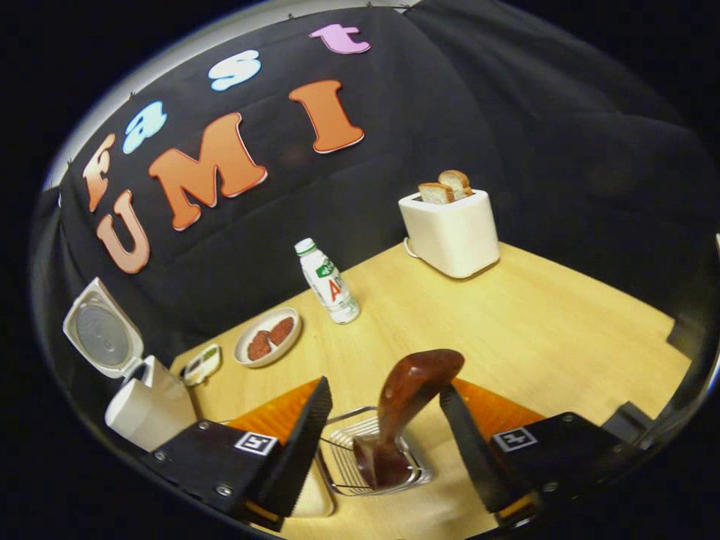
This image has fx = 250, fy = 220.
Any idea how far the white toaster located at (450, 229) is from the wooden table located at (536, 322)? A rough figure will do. 20 cm
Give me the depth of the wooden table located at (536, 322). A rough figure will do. It's about 24 cm away.
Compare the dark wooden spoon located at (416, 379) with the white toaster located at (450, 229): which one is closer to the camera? The dark wooden spoon is the nearer one.
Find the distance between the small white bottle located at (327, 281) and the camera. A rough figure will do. About 40 cm from the camera.
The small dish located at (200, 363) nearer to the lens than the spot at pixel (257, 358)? nope
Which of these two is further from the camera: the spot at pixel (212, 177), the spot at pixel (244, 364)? The spot at pixel (212, 177).
